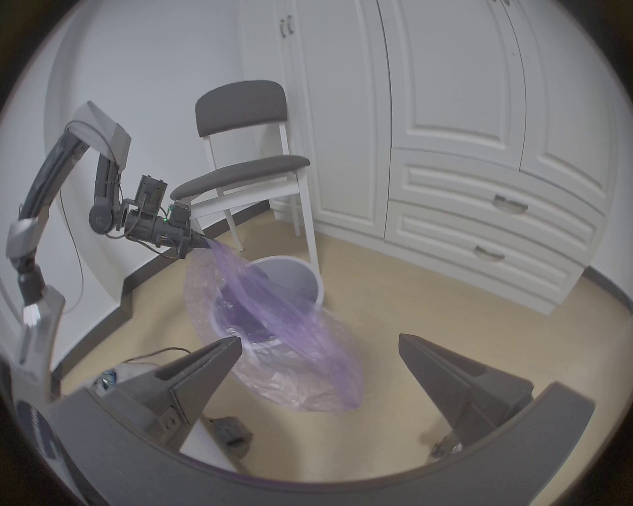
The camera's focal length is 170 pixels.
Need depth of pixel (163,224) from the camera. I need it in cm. About 26.0 centimeters.
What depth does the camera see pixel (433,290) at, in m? About 0.542 meters.
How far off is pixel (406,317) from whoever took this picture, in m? About 0.480 meters.
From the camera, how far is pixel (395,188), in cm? About 54.8 centimeters.
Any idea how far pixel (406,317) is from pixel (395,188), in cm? About 43.4 centimeters.
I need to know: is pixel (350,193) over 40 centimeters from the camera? Yes.
